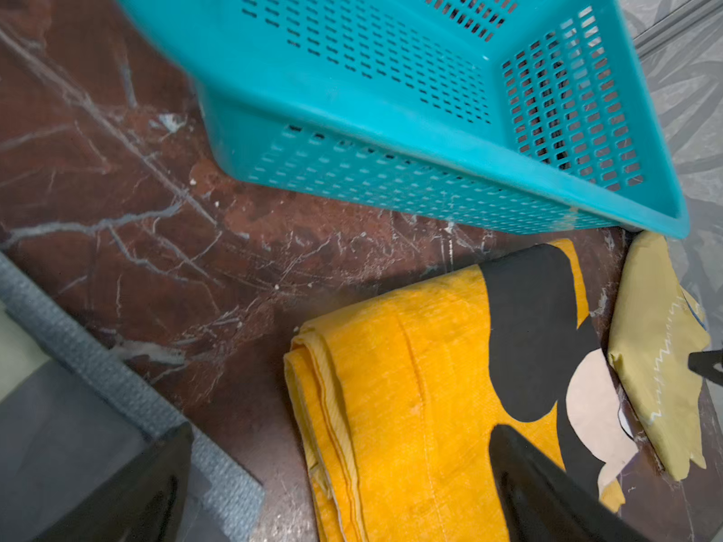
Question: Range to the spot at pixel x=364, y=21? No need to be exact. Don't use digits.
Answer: ten inches

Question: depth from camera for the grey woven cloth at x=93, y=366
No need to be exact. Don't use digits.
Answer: four inches

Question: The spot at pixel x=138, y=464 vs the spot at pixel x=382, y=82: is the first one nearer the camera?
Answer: yep

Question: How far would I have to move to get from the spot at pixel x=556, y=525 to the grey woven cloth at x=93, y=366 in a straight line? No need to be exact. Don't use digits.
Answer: six inches

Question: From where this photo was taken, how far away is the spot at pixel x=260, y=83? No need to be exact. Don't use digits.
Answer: three inches

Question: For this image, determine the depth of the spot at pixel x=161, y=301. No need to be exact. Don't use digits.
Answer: five inches

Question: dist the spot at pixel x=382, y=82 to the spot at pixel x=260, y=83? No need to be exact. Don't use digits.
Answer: eight inches

